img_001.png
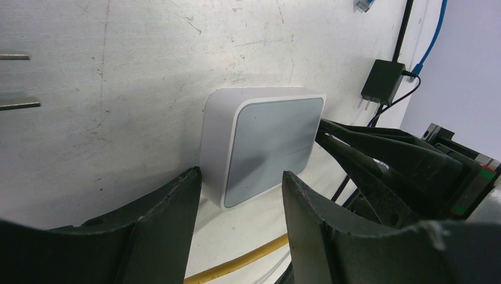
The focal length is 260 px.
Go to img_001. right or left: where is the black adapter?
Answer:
right
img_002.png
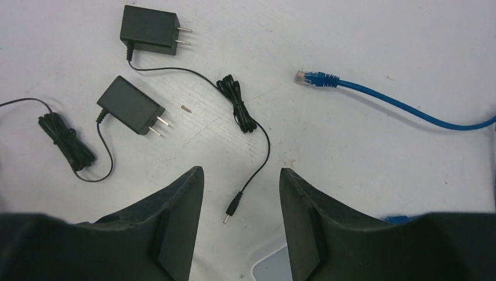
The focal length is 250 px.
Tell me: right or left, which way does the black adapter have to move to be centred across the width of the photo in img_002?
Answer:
right
